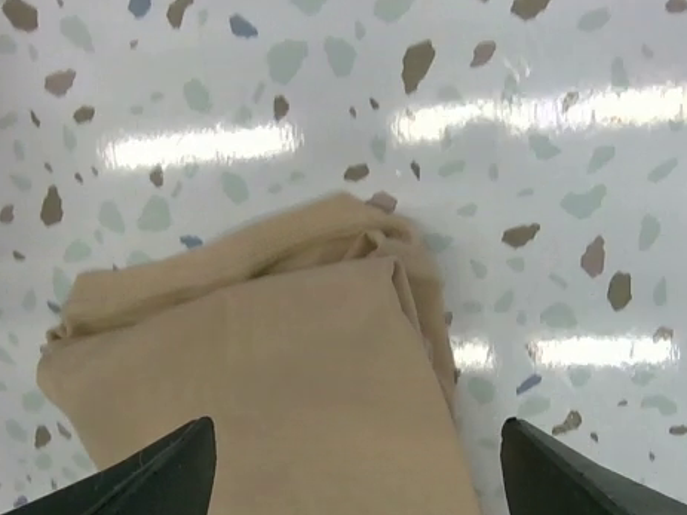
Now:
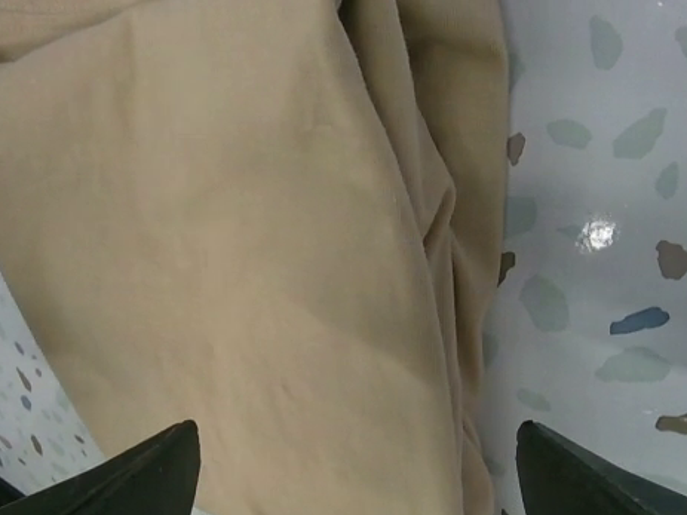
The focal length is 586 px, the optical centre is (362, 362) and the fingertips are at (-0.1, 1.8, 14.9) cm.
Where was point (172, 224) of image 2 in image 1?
[258, 404]
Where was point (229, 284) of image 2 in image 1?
[306, 428]
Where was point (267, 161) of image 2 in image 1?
[342, 355]
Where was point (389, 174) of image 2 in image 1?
[420, 346]
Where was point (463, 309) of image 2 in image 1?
[444, 404]
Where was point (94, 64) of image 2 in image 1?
[195, 323]
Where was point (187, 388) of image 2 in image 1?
[274, 506]
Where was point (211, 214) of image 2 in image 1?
[292, 392]
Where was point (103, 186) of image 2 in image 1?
[197, 394]
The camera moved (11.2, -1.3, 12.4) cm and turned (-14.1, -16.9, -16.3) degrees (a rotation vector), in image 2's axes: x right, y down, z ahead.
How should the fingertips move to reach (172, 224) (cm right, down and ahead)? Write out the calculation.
In image 1: (258, 404)
Lens distortion: small
Corrected for the turn = (258, 404) rotated by (14.1, 16.9, 16.3) degrees = (444, 253)
Parallax in x = 444 - 172 = 272 px
Pixels from centre = 444 - 362 = 82 px
Depth = (focal length × move right - pixels from centre × move ahead) / parallax = (586 × 11.2 - 82 × 12.4) / 272 = (6563.2 - 1016.8) / 272 = 5546.4 / 272 = 20.4 cm
Right of the camera = (x - centre x) × depth / focal length = (172 - 362) × 20.4 / 586 = -6.6 cm
Down from the camera = (y - centre y) × depth / focal length = (224 - 362) × 20.4 / 586 = -4.8 cm
Offset = (right, down, depth) - fingertips = (-6.6, -4.8, 20.4) - (-0.1, 1.8, 14.9) = (-6.5, -6.6, 5.5) cm
Would closing now pinch that exact spot? no
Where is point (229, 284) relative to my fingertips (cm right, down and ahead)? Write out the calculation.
In image 1: (306, 428)
Lens distortion: small
Corrected for the turn = (306, 428) rotated by (14.1, 16.9, 16.3) degrees = (483, 290)
Parallax in x = 483 - 229 = 254 px
Pixels from centre = 483 - 362 = 121 px
Depth = (focal length × move right - pixels from centre × move ahead) / parallax = (586 × 11.2 - 121 × 12.4) / 254 = (6563.2 - 1500.4) / 254 = 5062.8 / 254 = 19.9 cm
Right of the camera = (x - centre x) × depth / focal length = (229 - 362) × 19.9 / 586 = -4.5 cm
Down from the camera = (y - centre y) × depth / focal length = (284 - 362) × 19.9 / 586 = -2.6 cm
Offset = (right, down, depth) - fingertips = (-4.5, -2.6, 19.9) - (-0.1, 1.8, 14.9) = (-4.4, -4.4, 5.0) cm
Would closing now pinch that exact spot? no
